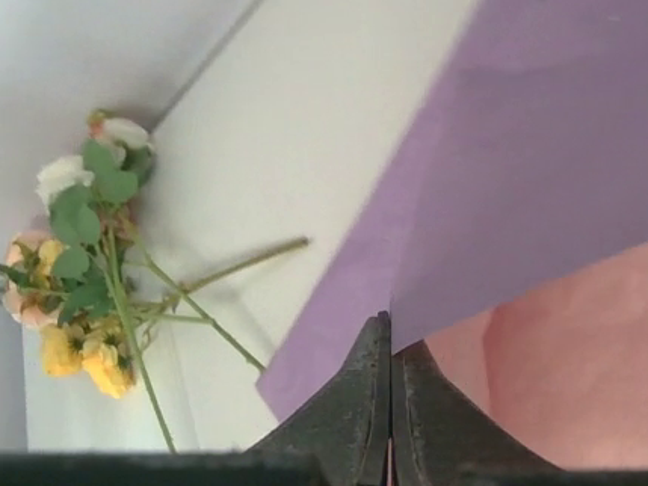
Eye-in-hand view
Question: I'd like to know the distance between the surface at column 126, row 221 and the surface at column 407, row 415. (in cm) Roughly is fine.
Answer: Measured in 3D, the distance from the surface at column 126, row 221 to the surface at column 407, row 415 is 65cm.

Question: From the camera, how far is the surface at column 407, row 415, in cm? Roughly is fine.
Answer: Measured from the camera, the surface at column 407, row 415 is 9cm away.

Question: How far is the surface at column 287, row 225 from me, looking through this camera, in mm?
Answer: The surface at column 287, row 225 has a depth from the camera of 534mm.

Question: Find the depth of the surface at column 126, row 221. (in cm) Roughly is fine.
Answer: Looking through the camera, the surface at column 126, row 221 is about 70cm away.

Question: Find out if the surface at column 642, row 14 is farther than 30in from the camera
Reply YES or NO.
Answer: NO

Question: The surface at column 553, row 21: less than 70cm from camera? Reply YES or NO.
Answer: YES

